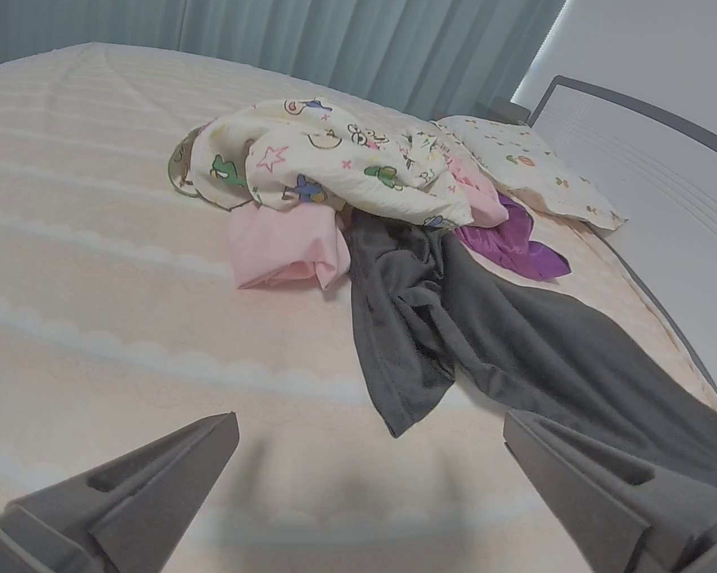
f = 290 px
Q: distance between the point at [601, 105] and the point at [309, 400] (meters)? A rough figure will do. Roughly 1.22 m.
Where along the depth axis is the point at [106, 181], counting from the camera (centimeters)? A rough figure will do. Roughly 21 cm.
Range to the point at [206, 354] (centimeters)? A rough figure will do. Roughly 15 cm.
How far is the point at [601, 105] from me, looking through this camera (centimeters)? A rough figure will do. Roughly 70 cm.
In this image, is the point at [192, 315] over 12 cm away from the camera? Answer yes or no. Yes.
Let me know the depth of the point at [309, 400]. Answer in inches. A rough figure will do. Roughly 6 in.
